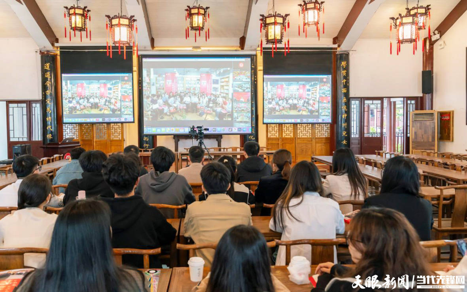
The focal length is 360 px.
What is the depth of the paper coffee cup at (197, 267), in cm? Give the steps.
Edges: (196, 256), (196, 282)
Real size ≈ 10.9 cm
Size in pixels = 282 − 256 = 26 px
Depth = focal length × real size / size in pixels = 360 × 10.9 / 26 = 150.9 cm
